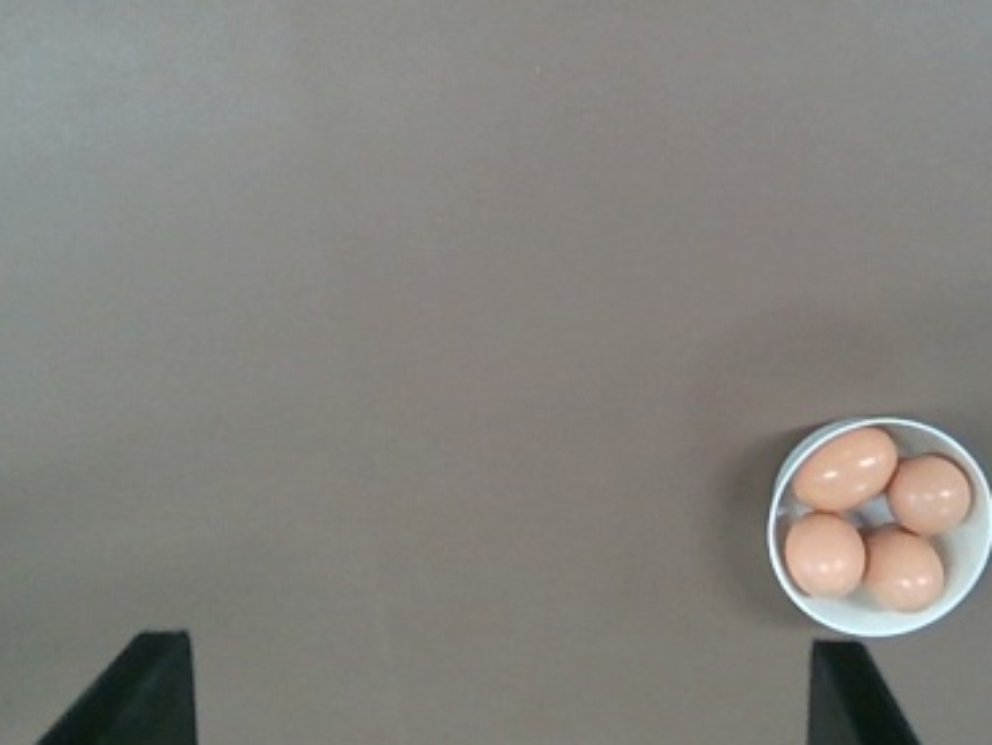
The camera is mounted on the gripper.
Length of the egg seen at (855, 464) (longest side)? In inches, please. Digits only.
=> 2.2
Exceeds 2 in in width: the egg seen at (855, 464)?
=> No.
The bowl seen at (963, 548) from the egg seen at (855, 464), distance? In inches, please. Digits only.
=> 3.0
